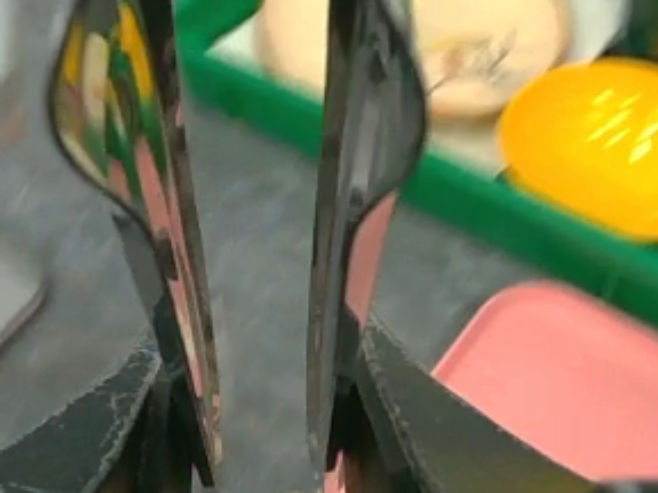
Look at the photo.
the spot at pixel column 263, row 99 depth from viewpoint ... 508 millimetres
deeper of the spot at pixel column 549, row 10 and the spot at pixel column 586, row 338 ... the spot at pixel column 549, row 10
the spot at pixel column 254, row 220 camera range ... 518 millimetres
depth to the spot at pixel column 448, row 471 ... 82 millimetres
